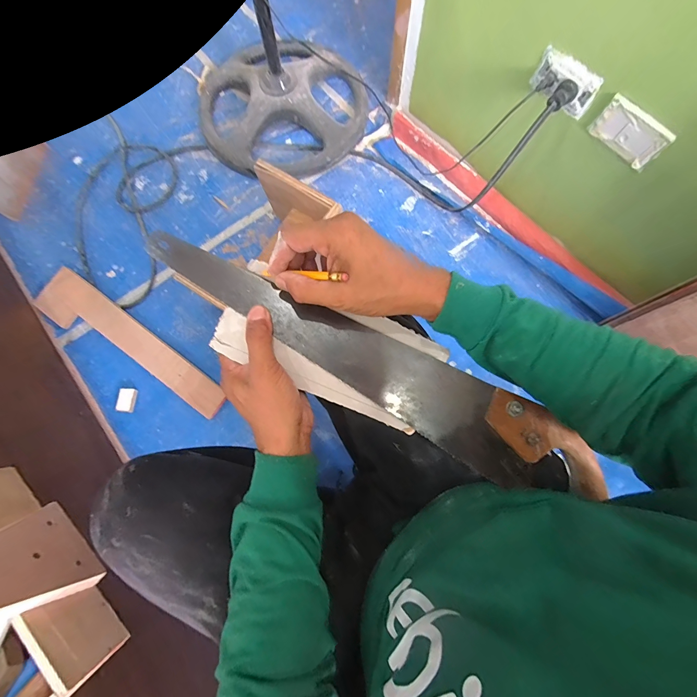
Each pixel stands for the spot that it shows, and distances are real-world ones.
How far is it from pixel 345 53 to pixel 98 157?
30.38 inches

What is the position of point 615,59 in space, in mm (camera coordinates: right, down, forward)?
(429, -464, 539)

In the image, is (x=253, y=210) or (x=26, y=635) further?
(x=253, y=210)

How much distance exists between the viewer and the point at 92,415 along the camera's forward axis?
76.9 centimetres

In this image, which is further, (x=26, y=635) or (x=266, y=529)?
(x=26, y=635)

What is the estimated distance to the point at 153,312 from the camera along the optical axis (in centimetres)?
85.1

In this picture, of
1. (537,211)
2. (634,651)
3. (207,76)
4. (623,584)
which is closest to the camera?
(634,651)

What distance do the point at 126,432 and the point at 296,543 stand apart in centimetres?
64.4

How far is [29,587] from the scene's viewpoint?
0.343 meters

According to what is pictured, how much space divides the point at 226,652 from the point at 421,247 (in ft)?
2.783

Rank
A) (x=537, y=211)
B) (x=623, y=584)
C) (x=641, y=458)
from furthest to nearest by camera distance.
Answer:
(x=537, y=211)
(x=641, y=458)
(x=623, y=584)

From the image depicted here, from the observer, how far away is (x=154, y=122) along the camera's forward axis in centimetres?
95.4

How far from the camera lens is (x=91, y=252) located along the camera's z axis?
0.872 metres

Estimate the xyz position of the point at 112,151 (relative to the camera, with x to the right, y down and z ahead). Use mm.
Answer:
(-644, -538, 917)

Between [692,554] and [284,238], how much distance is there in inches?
13.36

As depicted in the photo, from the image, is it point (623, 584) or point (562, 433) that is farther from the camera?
point (562, 433)

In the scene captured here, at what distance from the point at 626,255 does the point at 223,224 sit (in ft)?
3.243

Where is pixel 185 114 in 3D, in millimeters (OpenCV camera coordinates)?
(-469, -673, 964)

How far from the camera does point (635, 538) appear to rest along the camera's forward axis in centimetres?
22.0

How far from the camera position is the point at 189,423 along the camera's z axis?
800 mm

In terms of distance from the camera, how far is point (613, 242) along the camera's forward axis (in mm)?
773

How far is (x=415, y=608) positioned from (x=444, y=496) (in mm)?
122

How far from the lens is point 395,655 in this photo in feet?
0.817
